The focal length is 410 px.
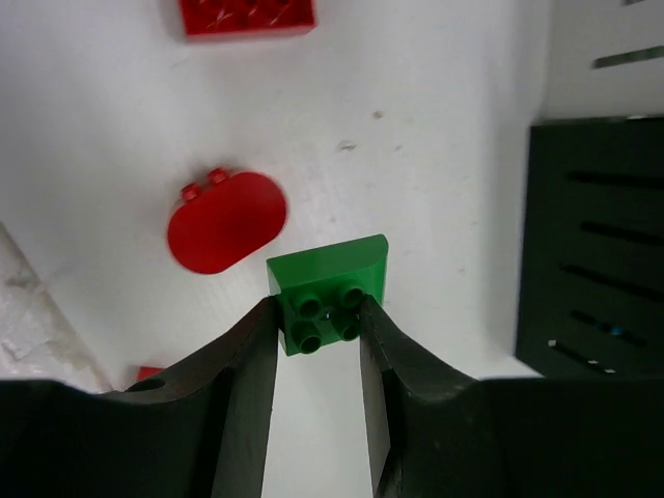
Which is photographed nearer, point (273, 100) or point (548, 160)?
point (273, 100)

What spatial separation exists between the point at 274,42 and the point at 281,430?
0.244 m

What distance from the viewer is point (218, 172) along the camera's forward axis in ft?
0.676

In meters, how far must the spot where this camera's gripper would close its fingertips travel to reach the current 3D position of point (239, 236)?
0.077

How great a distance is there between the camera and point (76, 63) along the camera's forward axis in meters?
0.191

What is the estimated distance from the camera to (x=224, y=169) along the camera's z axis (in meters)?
0.226

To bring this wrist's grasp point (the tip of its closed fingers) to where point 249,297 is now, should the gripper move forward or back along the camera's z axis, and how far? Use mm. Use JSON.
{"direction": "forward", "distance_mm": 101}

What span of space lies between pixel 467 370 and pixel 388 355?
10.58 inches

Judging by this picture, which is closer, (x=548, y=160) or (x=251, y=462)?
(x=251, y=462)

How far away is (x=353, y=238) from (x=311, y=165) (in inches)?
2.12

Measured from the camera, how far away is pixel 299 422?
0.937 feet

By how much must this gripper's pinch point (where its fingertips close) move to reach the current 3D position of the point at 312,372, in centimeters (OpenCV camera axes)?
(-0.9, 6.3, 13.0)

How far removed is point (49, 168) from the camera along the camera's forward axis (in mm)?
197

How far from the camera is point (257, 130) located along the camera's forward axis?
227mm

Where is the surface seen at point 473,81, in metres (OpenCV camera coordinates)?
(0.091, -0.112, 0.267)

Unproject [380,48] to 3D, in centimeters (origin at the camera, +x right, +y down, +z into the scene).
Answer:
(2.7, -12.0, 24.0)

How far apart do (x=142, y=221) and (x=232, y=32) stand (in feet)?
0.348

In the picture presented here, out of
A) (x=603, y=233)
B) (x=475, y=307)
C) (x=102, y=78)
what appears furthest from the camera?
(x=475, y=307)

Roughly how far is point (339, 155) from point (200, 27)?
100 millimetres

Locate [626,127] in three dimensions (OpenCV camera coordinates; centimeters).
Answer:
(16.3, -7.0, 22.6)

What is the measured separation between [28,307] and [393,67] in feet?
0.791

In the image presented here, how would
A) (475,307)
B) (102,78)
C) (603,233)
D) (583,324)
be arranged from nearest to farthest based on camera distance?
1. (102,78)
2. (603,233)
3. (583,324)
4. (475,307)

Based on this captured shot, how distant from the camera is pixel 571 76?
26.7 cm

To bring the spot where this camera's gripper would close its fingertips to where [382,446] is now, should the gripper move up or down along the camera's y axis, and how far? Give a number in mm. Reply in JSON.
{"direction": "down", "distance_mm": 23}

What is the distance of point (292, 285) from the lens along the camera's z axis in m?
0.136

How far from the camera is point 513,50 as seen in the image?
0.271 meters
